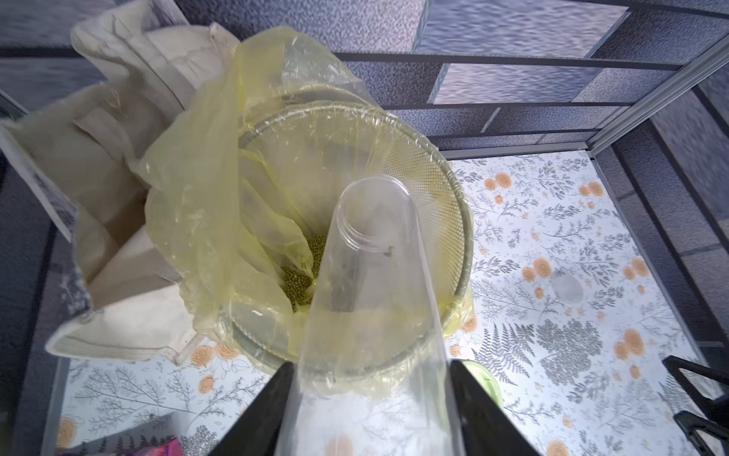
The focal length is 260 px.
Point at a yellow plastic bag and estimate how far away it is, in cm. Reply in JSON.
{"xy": [282, 132], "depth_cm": 24.5}
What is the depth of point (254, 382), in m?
0.39
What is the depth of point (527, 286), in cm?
52.5
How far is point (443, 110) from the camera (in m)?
0.53
